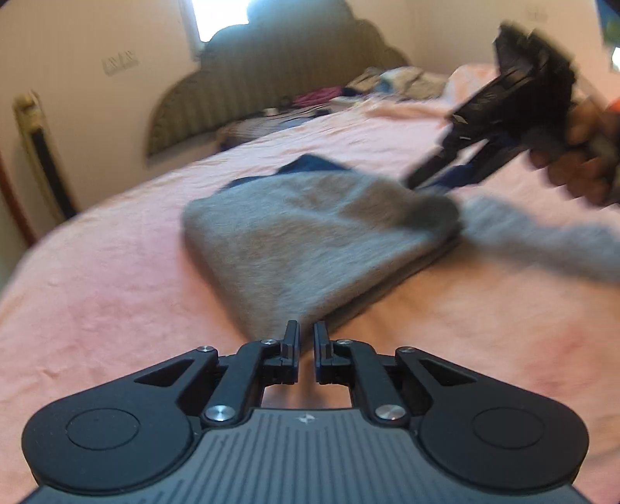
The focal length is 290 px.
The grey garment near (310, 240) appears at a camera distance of 23.8 cm.
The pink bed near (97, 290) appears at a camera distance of 29.7 cm.
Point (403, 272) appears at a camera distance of 21.8 cm.
